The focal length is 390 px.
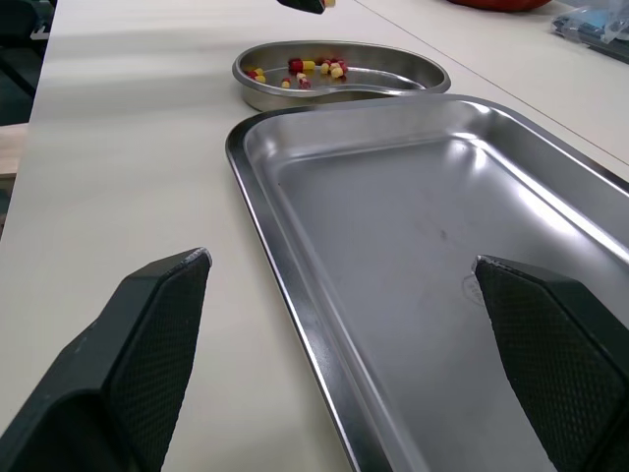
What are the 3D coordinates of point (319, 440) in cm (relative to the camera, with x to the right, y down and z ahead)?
(0.3, 7.0, 13.4)

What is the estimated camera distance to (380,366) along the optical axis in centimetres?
15.5

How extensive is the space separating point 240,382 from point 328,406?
0.044 metres

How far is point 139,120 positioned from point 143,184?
0.082 m

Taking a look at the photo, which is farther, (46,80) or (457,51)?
(457,51)

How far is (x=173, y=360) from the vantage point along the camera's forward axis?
74mm

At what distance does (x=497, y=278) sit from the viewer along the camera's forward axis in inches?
3.60

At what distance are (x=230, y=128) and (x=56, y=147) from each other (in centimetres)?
11.6

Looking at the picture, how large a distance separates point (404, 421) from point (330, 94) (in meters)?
0.227

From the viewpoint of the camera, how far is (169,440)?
7.2 centimetres

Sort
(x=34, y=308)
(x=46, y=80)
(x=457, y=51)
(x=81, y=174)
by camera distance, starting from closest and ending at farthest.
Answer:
(x=34, y=308), (x=81, y=174), (x=46, y=80), (x=457, y=51)

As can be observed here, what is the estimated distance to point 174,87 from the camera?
0.327 m

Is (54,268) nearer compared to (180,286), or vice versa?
(180,286)

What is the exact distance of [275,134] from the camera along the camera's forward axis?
0.246 metres

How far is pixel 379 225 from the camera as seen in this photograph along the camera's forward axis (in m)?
0.219

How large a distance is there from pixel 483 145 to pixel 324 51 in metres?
0.176

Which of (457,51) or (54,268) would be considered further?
(457,51)

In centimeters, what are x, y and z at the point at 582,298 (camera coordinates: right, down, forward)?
(5.1, 1.1, 7.1)

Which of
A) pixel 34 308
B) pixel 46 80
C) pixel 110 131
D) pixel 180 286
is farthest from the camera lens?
pixel 46 80

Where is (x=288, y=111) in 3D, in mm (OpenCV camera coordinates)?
(-16, -83, 249)

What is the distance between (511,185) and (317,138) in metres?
0.137

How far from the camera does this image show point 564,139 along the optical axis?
1.017 ft

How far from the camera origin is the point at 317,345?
5.19 inches
